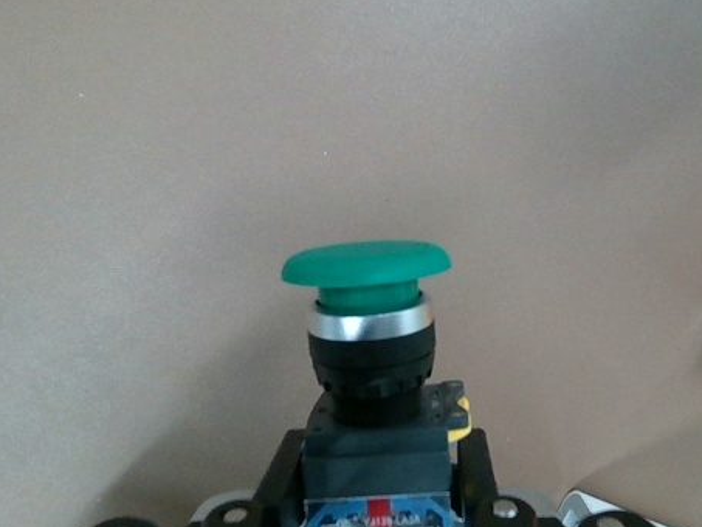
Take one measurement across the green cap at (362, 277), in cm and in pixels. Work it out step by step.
Physical span ≈ 3.4 cm
Edge pixels: (282, 277), (425, 277)
Span in the image = 425 − 282 = 143 px
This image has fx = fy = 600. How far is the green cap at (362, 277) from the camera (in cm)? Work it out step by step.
Distance from the camera = focal length × physical span / span in the image = 600 × 3.4 / 143 = 14.3 cm
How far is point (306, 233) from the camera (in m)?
0.342
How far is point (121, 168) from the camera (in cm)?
32.7
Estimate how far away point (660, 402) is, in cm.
38.5
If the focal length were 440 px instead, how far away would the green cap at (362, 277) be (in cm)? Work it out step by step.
Distance from the camera = focal length × physical span / span in the image = 440 × 3.4 / 143 = 10.5 cm
